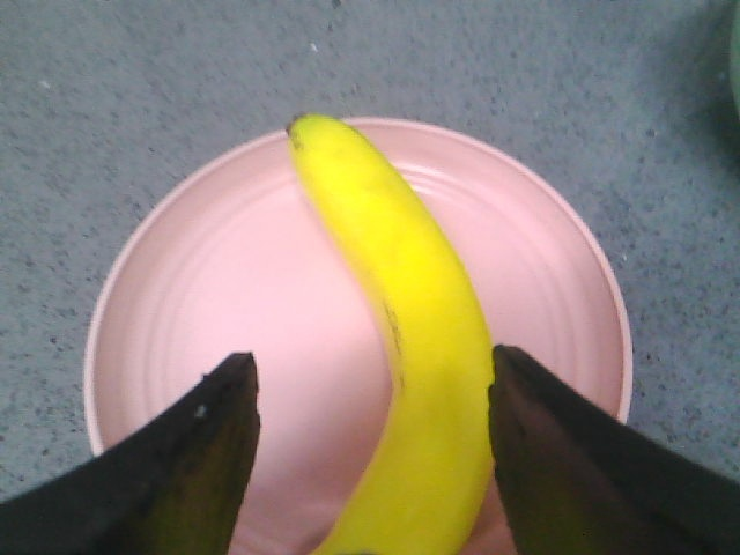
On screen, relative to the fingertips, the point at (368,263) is higher.
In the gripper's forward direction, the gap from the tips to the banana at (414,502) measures 3.4 cm.
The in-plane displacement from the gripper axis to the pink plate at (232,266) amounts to 5.9 cm to the left and 2.2 cm down.
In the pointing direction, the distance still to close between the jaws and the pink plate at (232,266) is 13.9 cm.
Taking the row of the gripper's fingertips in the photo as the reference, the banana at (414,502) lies below it.
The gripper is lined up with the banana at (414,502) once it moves 1.4 cm to the right and 5.5 cm down.
